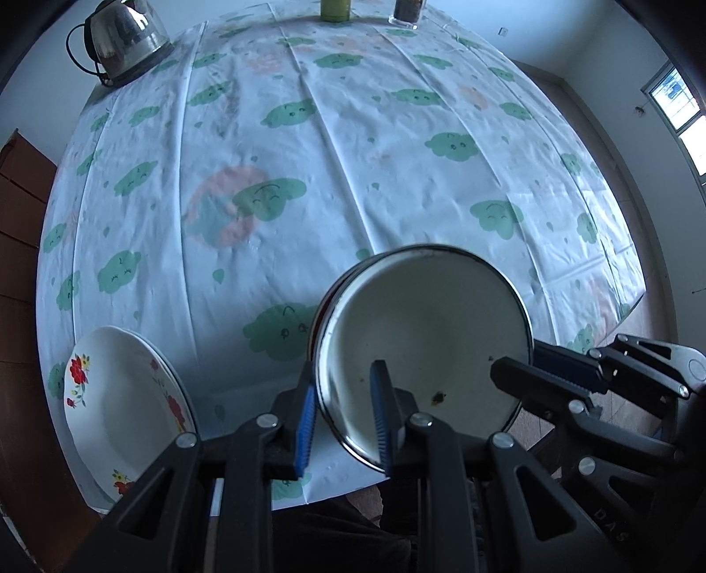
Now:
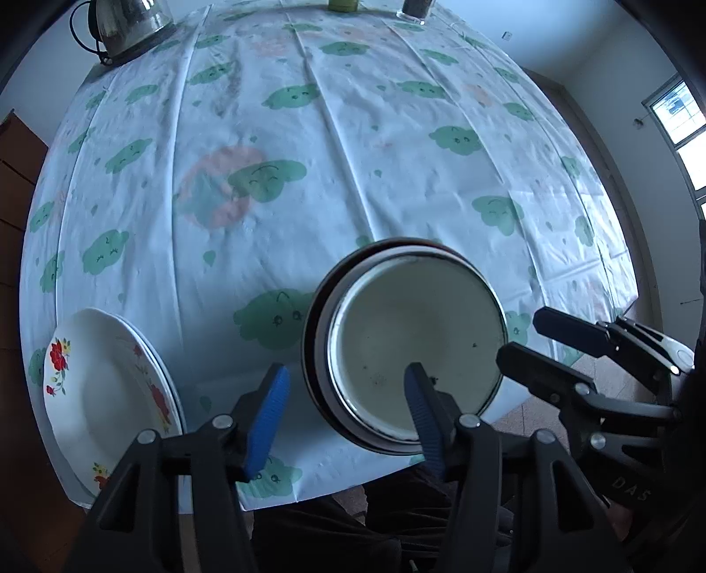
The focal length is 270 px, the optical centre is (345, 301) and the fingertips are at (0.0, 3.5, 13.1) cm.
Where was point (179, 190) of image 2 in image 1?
[186, 211]
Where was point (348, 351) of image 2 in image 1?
[346, 360]
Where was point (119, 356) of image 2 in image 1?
[137, 370]
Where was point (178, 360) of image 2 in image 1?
[193, 372]
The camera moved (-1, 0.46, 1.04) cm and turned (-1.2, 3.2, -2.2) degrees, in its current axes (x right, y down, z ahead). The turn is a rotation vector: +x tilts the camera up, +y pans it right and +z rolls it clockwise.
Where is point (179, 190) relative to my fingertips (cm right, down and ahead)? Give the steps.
In image 1: (186, 211)
Lens distortion: too large to triangulate
Depth by eye ~ 20.1 cm
Right of the camera ~ -15.4 cm
Down from the camera ~ -10.3 cm
Offset = (right, down, depth) - fingertips = (-15.4, -10.3, 20.1) - (0.0, 3.5, 13.1) = (-15.4, -13.8, 7.0) cm
Would the fingertips close on that exact spot? no
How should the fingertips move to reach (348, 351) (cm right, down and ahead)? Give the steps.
In image 1: (346, 360)
Lens distortion: small
With the camera's turn undone = (346, 360) rotated by (1.2, -3.2, 2.2) degrees = (329, 354)
Parallax in x = 329 - 348 = -19 px
Pixels from centre = 329 - 345 = -16 px
Depth = (focal length * move right - pixels from centre * move ahead) / parallax = (270 * (-1) - (-16) * 1.04) / (-19) = (-270 - (-16.64)) / (-19) = -253.36 / (-19) = 13.3 cm
Right of the camera = (x - centre x) * depth / focal length = (348 - 345) * 13.3 / 270 = 0.1 cm
Down from the camera = (y - centre y) * depth / focal length = (351 - 301) * 13.3 / 270 = 2.5 cm
Offset = (right, down, depth) - fingertips = (0.1, 2.5, 13.3) - (0.0, 3.5, 13.1) = (0.1, -1.0, 0.2) cm
Would the fingertips close on that exact spot? yes
